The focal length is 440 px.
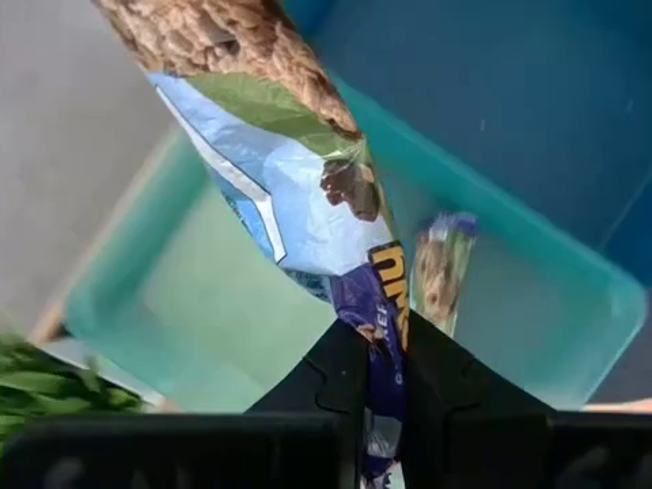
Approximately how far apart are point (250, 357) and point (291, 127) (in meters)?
0.224

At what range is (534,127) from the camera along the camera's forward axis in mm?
280

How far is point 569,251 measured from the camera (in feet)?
0.729

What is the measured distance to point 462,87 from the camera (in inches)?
11.10

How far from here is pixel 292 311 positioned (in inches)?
11.00

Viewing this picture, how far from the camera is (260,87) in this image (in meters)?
0.077

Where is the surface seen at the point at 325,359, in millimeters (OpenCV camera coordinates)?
(0, 19, 74)

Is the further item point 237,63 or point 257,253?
point 257,253

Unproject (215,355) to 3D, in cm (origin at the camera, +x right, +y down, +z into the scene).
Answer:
(-7.0, 7.0, 27.7)

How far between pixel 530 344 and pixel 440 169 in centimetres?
13.2

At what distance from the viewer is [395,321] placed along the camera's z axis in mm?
81

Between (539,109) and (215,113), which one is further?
(539,109)

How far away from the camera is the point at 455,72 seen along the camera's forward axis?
0.927 feet

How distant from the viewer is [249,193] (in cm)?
8.5

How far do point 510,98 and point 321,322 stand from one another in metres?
0.188

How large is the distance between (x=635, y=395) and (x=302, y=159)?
0.296 m

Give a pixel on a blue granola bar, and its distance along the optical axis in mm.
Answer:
[281,177], 81 mm

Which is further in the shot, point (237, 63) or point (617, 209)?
point (617, 209)
